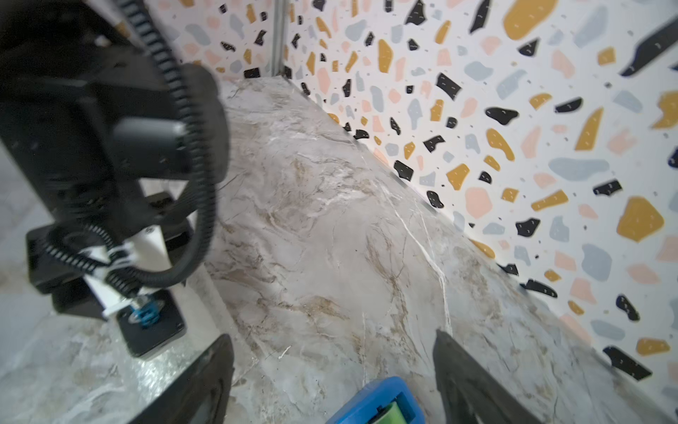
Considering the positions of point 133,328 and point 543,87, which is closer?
point 133,328

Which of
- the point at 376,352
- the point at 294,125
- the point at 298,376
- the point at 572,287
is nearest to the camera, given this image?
the point at 298,376

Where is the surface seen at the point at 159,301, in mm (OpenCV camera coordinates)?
(-121, 59, 165)

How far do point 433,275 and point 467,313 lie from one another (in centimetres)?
7.3

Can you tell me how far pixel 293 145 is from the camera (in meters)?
0.551

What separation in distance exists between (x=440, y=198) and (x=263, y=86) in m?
0.559

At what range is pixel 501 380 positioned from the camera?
335 millimetres

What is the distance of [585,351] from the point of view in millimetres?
402

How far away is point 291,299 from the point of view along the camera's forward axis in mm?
329

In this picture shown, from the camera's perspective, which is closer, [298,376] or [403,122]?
[298,376]

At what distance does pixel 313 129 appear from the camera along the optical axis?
611mm

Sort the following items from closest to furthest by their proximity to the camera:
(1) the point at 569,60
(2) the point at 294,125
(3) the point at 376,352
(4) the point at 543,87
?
1. (3) the point at 376,352
2. (1) the point at 569,60
3. (4) the point at 543,87
4. (2) the point at 294,125

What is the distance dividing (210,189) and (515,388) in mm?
451

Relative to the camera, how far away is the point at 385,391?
0.247 metres

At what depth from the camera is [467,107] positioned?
450mm

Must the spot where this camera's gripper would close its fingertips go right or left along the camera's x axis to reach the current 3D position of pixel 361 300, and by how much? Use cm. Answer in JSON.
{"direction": "right", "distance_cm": 4.1}

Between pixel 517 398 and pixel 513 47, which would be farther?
pixel 513 47

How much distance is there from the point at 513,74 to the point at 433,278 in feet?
1.120

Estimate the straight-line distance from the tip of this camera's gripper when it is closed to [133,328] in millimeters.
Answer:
145

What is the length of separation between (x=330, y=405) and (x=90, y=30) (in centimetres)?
36.2

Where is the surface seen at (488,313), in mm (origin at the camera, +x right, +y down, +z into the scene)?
(259, 162, 398)

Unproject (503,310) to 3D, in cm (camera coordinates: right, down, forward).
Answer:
(29.2, 16.1, 41.0)

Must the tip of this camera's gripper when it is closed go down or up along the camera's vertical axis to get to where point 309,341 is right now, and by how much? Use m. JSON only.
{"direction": "down", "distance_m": 0.105}

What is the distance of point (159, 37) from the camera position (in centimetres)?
8.8

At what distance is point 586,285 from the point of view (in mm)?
408

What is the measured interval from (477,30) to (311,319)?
1.667 feet

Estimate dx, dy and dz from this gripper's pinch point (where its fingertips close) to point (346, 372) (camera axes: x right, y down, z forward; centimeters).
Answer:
(1.5, 13.5, 19.7)
